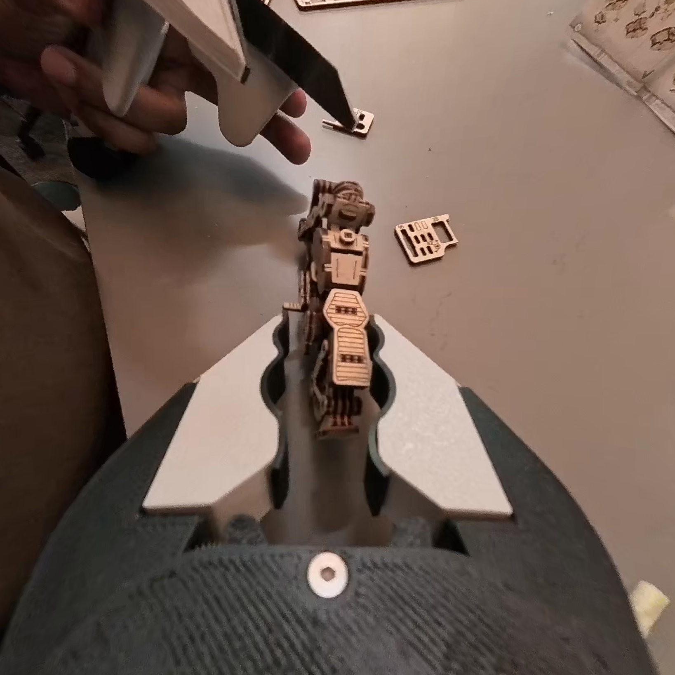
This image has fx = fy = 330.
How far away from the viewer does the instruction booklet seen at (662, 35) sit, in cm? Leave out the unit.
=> 26.8
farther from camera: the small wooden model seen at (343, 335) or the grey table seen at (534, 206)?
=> grey table
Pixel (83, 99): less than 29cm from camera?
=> Yes.
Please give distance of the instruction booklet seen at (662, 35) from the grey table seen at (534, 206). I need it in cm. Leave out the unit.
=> 18.8
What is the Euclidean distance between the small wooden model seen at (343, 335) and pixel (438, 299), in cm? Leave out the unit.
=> 9.2
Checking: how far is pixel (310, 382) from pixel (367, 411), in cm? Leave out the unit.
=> 3.5
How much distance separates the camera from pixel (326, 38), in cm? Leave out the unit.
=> 28.0
